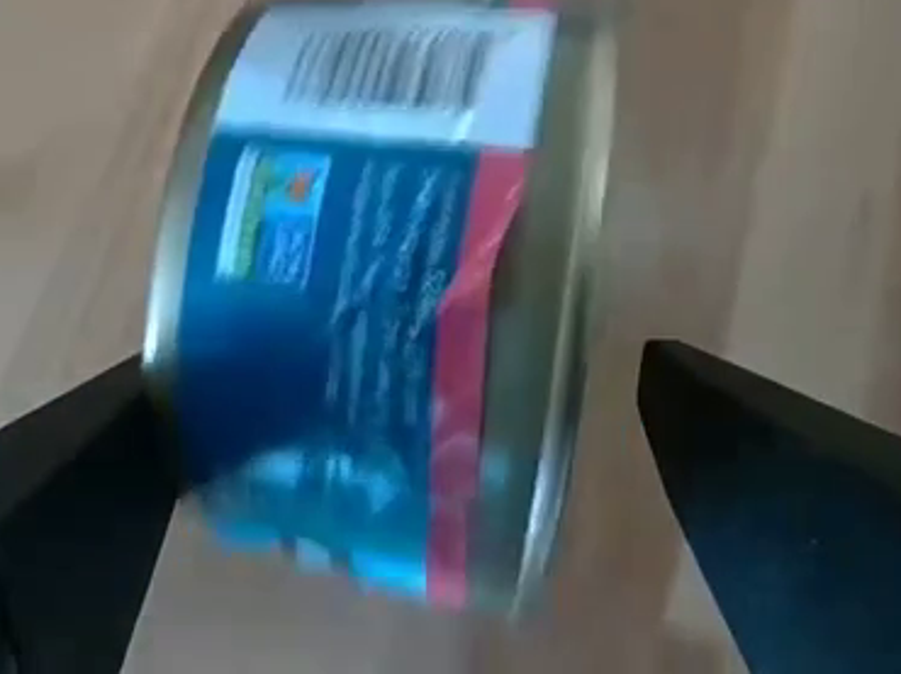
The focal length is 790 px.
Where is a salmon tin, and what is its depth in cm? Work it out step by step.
Position in the image: (383, 220)
Endpoints: (158, 255), (588, 307)
Size in pixels = √((588 − 158)² + (307 − 255)²) = 433 px
Real size ≈ 4.7 cm
Distance from the camera = focal length × real size ÷ size in pixels = 790 × 4.7 ÷ 433 = 8.6 cm
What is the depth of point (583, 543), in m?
0.141
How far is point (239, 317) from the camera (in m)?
0.085
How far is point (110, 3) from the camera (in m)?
0.183
